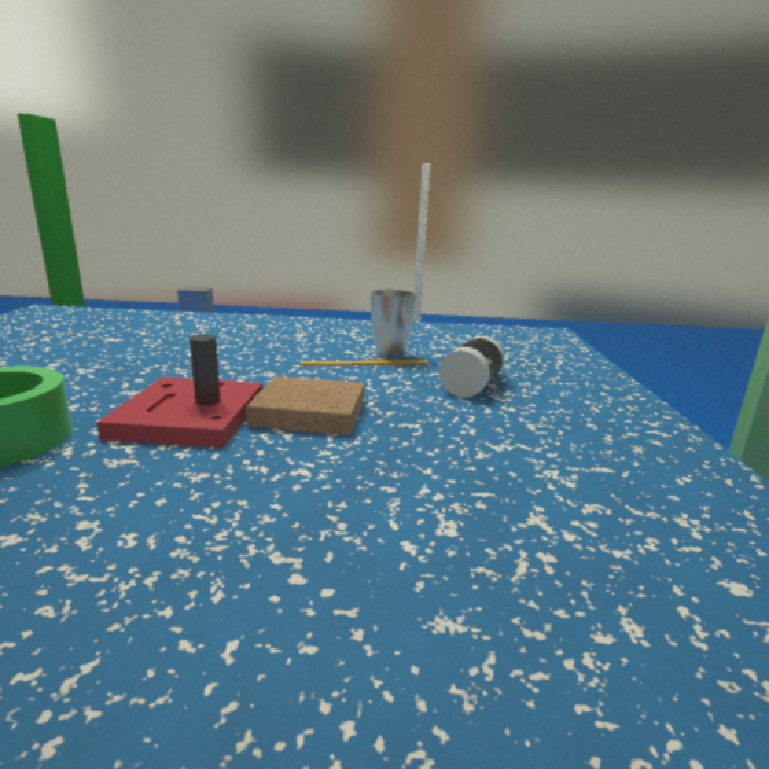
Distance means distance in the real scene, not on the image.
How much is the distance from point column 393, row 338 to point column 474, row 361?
approximately 15.7 cm
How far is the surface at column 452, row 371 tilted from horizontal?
approximately 90 degrees
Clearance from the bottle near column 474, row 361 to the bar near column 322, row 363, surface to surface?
approximately 5.5 cm
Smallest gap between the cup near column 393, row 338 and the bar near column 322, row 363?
approximately 1.6 cm
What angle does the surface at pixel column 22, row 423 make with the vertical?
approximately 0 degrees
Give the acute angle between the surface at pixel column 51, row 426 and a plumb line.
approximately 0 degrees
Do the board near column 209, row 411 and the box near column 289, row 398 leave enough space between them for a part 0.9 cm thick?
no
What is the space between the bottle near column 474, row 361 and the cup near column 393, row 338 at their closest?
approximately 8.7 cm
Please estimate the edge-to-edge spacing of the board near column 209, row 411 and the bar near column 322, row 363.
approximately 11.5 cm
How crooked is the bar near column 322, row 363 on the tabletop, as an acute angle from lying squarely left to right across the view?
approximately 8 degrees
